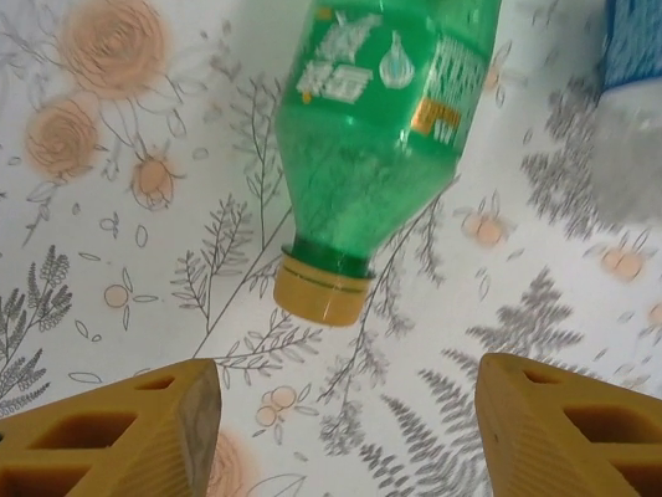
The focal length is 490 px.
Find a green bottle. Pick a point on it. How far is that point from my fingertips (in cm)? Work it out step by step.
Where the fingertips would meet: pixel (348, 381), depth ~ 9.3 cm
Green bottle: pixel (381, 112), depth ~ 13.2 cm
Forward = object depth - fingertip depth = 13.2 - 9.3 = 3.9 cm
Right of the fingertips ~ 1.0 cm
Down from the fingertips ~ -5.8 cm
Total distance = sqrt(forward**2 + right**2 + down**2) = sqrt(3.9**2 + 1.0**2 + (-5.8)**2) = 7.1 cm
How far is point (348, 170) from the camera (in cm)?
14.1
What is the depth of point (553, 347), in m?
0.198
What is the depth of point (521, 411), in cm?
7.2
